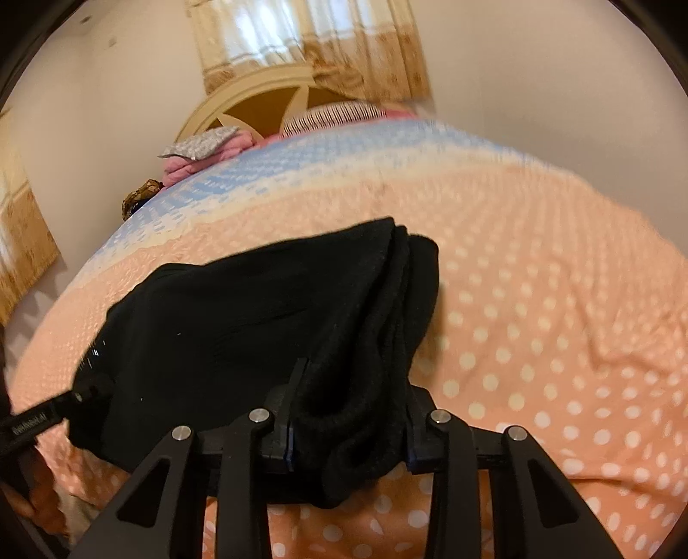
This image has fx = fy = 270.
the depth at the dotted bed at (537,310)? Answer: The depth is 0.148 m.
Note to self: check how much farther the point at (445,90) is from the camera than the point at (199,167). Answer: 0.234 m.
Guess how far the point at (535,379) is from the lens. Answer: Roughly 0.123 m.
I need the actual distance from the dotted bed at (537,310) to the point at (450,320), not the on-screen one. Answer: Close to 0.067 m.
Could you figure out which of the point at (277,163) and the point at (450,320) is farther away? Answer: The point at (277,163) sits farther back.
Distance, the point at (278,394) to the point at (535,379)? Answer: Approximately 0.143 m.
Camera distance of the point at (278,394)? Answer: The camera is 0.092 m from the point at (278,394).
